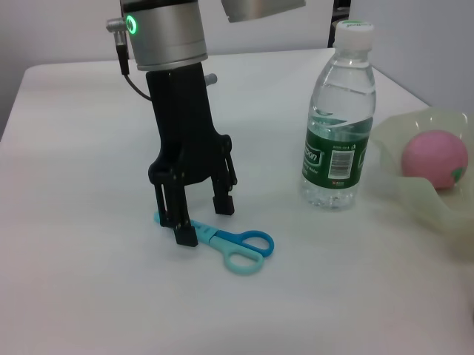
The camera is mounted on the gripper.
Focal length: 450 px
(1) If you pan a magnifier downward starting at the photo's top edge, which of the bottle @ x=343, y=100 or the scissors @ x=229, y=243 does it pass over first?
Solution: the bottle
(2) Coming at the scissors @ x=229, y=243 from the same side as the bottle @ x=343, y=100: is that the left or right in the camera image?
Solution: right
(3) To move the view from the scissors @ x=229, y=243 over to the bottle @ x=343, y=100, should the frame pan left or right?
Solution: right
